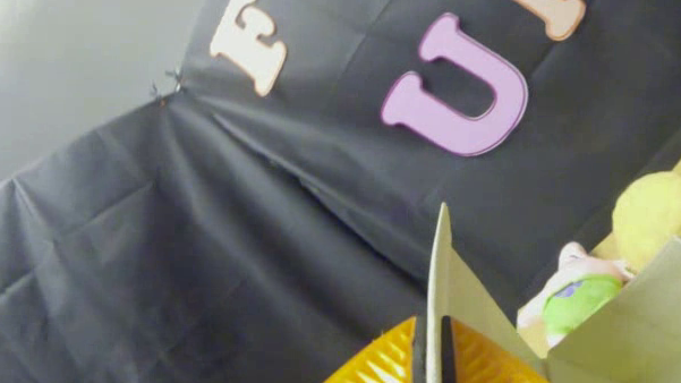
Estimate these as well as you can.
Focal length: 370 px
Prompt: depth of pixel [458, 107]
Answer in a sentence.
Response: Relative to the camera, pixel [458, 107] sits at a depth of 32.1 in.

Prompt: Please determine how far apart pixel [151, 203] and pixel [400, 282] are. Tell me briefly.
Response: The distance of pixel [151, 203] from pixel [400, 282] is about 28.9 in.

Prompt: At what distance from the camera does pixel [400, 282] appear? Tell me briefly.
Response: Pixel [400, 282] appears at a camera distance of 38.0 in.

Prompt: please estimate depth for pixel [501, 135]
Tell me briefly.
Response: The picture puts pixel [501, 135] at a depth of 31.1 in.

Prompt: How far off is pixel [501, 135] from pixel [384, 304]? Tell me briefly.
Response: From pixel [384, 304] to pixel [501, 135] it is 22.3 in.

Prompt: What depth would a depth sensor at the camera report for pixel [592, 127]? Tell me briefly.
Response: Along the camera's viewing axis, pixel [592, 127] is 26.3 in out.

Prompt: i need the depth for pixel [401, 258]
Tell me briefly.
Response: Measured from the camera, pixel [401, 258] is 40.4 in away.

